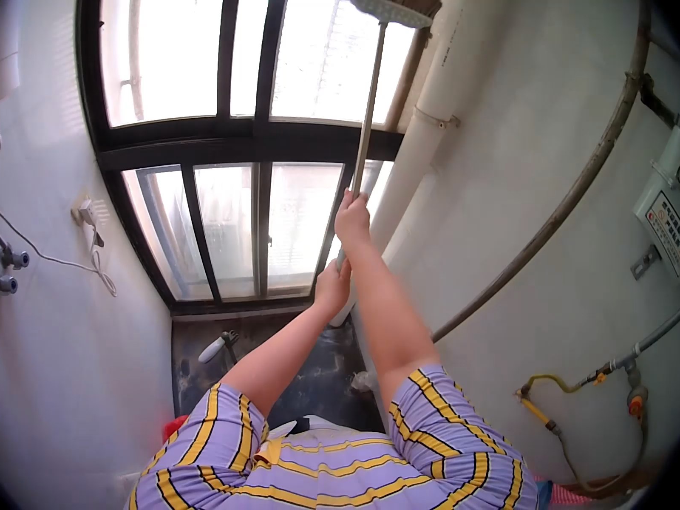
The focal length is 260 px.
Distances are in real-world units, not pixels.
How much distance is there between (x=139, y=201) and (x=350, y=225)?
2.914 ft

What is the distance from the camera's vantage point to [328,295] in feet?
1.611

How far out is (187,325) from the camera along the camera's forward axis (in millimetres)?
1387

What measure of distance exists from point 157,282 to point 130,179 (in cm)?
64.7

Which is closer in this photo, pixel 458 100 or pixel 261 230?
pixel 458 100

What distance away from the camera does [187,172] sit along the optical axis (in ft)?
2.383

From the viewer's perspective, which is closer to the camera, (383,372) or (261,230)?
(383,372)

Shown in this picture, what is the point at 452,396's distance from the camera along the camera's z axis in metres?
0.272

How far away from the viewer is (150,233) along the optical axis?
97.1 centimetres

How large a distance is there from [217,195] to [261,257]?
0.678 m

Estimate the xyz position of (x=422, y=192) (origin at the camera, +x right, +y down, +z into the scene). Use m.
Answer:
(0.337, -0.251, 1.012)

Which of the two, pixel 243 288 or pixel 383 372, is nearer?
pixel 383 372

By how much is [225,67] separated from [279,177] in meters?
0.523

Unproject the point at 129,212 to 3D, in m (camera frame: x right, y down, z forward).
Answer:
(-0.817, -0.158, 0.770)

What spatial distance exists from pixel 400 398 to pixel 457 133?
81.8 cm

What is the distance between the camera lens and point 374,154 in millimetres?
2072

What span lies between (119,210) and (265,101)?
2.273ft

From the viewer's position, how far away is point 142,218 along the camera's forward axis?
861mm

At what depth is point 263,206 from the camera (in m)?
0.984

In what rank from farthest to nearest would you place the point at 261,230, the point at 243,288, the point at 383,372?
the point at 243,288 > the point at 261,230 > the point at 383,372

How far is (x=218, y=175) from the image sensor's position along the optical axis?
5.532ft

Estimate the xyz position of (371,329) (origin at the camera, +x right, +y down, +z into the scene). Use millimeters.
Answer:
(49, 112, 386)

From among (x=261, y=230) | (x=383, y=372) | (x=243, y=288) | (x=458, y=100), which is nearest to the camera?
(x=383, y=372)
